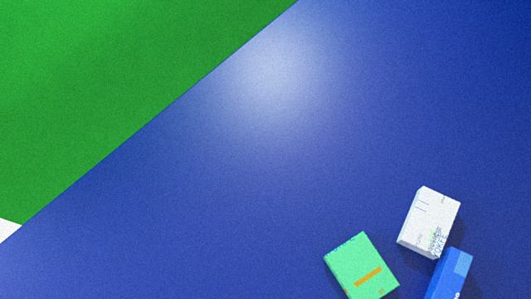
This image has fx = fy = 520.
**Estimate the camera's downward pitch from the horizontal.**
73 deg

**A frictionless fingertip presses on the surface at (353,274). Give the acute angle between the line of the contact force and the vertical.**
0 deg

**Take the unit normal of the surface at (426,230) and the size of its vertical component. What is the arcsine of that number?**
90 deg

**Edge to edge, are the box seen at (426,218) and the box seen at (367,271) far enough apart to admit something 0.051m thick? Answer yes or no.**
No

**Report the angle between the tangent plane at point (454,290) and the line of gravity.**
90 deg

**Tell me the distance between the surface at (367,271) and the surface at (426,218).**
0.090m

